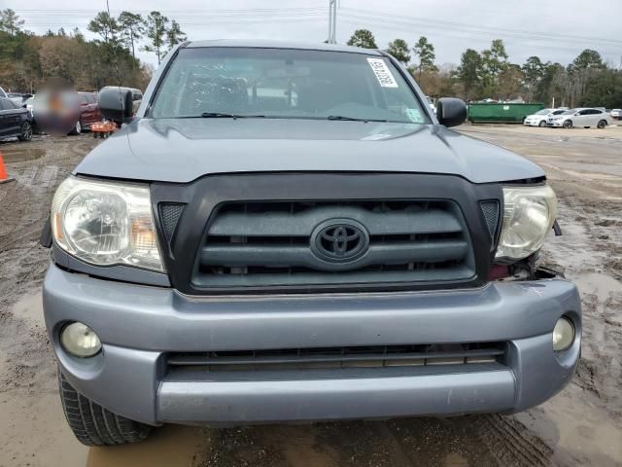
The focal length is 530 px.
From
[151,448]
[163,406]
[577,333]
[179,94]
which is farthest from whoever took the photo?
[179,94]

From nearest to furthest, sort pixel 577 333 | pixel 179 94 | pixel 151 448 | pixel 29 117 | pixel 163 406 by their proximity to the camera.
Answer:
pixel 163 406
pixel 577 333
pixel 151 448
pixel 179 94
pixel 29 117

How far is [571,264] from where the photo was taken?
5164 mm

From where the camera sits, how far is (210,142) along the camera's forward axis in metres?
2.07

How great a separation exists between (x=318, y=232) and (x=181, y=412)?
0.73m

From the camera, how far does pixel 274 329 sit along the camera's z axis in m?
1.69

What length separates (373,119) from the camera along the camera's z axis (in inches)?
121

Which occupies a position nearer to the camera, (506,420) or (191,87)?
(506,420)

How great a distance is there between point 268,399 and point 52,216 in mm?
1022

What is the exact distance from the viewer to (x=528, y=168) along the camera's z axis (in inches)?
81.8

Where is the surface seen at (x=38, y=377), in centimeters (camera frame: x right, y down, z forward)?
(-153, 81, 298)

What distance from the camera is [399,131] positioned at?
2.60 meters

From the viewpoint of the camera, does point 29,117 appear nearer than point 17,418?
No

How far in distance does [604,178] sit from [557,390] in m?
11.0

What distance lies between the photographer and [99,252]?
1.85 metres

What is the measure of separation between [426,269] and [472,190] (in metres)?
0.33

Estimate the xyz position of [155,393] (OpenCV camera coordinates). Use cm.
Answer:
(-50, 51, 170)

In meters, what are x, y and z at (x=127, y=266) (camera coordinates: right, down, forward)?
(-0.63, 0.11, 1.83)

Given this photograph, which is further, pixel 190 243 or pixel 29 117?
pixel 29 117

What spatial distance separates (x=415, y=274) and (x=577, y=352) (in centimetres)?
72

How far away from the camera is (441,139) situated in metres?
2.42

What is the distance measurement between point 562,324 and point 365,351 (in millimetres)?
778

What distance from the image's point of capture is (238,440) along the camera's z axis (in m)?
2.44
